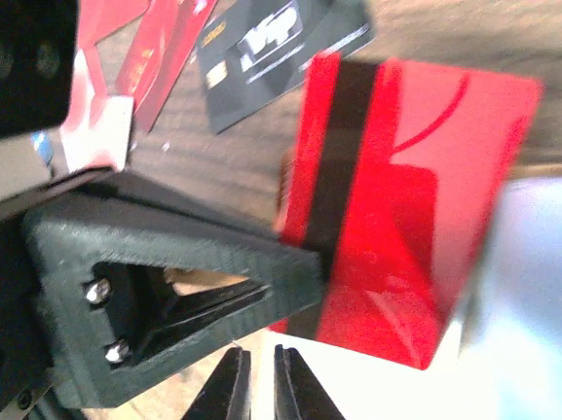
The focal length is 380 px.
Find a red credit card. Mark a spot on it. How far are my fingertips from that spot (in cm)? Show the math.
Where the fingertips would meet: at (261, 370), depth ≈ 9.5 cm
Red credit card: at (403, 194), depth ≈ 10.0 cm
Forward = object depth - fingertip depth = 10.0 - 9.5 = 0.5 cm
Right of the fingertips ≈ 3.8 cm
Down from the fingertips ≈ -4.5 cm
Distance = √(forward² + right² + down²) = √(0.5² + 3.8² + (-4.5)²) = 5.9 cm
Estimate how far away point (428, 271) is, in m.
0.106
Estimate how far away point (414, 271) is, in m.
0.107
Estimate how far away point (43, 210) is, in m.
0.099
